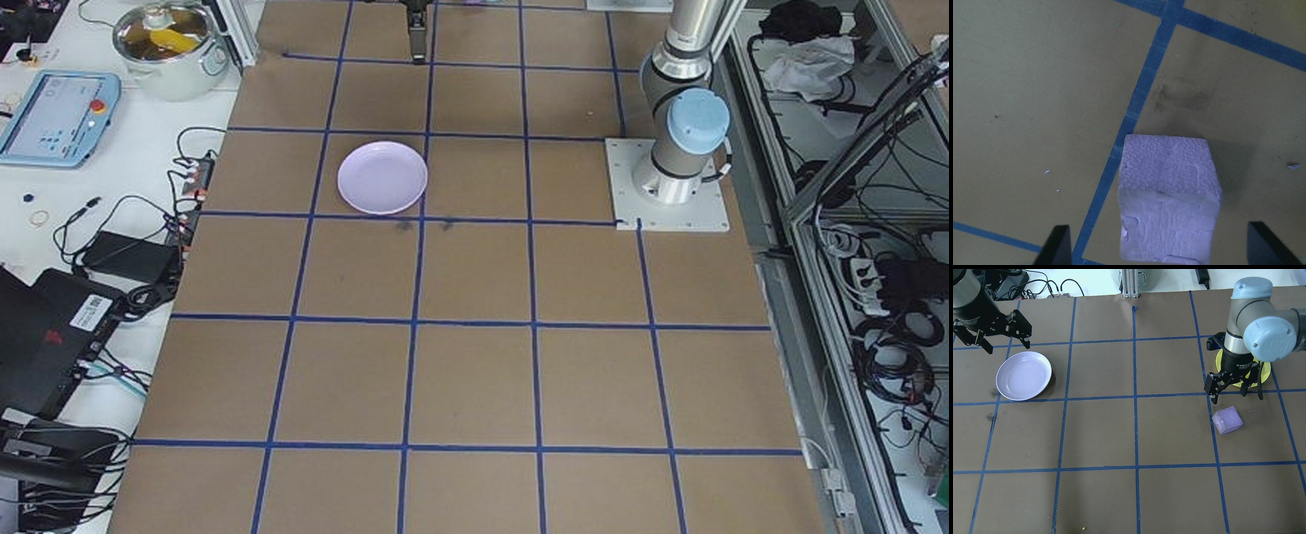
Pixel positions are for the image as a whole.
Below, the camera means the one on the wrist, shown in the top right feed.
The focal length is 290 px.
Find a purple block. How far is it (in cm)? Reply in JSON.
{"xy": [1168, 196], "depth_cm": 16.0}
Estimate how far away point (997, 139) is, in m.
0.219
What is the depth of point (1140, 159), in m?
0.183
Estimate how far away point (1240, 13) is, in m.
0.170
